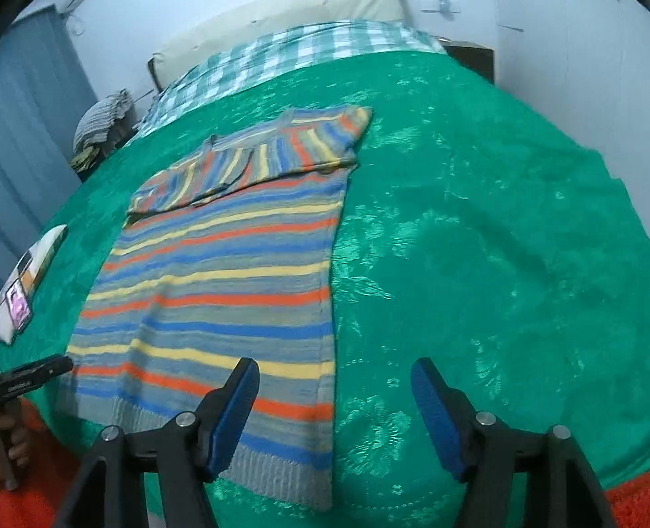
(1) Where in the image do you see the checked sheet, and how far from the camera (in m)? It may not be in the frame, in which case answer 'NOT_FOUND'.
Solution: column 283, row 54, 1.08 metres
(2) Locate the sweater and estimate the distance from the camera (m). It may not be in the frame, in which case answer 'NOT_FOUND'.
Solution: column 220, row 287, 0.23 metres
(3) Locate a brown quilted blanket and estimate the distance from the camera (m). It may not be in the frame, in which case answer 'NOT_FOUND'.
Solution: NOT_FOUND
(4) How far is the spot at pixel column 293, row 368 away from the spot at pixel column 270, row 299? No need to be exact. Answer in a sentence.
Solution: distance from the spot at pixel column 293, row 368 to the spot at pixel column 270, row 299 is roughly 0.06 metres
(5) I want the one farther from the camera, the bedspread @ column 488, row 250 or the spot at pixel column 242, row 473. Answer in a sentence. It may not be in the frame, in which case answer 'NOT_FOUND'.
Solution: For the bedspread @ column 488, row 250 versus the spot at pixel column 242, row 473, the deeper object is the bedspread @ column 488, row 250.
